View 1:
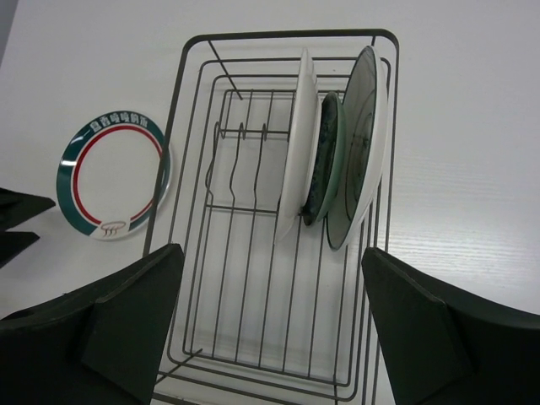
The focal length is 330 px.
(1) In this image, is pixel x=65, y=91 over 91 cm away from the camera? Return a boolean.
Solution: false
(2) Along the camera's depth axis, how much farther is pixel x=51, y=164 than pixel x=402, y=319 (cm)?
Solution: 44.6
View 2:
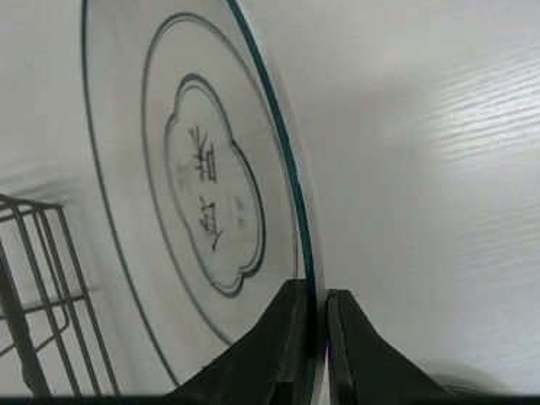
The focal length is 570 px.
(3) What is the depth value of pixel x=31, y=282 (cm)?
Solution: 39.9
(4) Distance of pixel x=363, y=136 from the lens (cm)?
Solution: 33.7
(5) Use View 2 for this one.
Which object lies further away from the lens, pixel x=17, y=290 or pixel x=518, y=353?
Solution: pixel x=17, y=290
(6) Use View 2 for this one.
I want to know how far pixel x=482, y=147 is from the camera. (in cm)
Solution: 32.2
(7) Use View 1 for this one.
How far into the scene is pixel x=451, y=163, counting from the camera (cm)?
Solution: 41.2
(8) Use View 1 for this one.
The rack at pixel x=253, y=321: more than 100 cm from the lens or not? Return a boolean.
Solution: false
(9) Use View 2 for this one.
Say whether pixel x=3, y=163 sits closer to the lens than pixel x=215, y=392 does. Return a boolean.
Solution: false
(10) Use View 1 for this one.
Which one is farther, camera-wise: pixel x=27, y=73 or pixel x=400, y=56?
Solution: pixel x=27, y=73
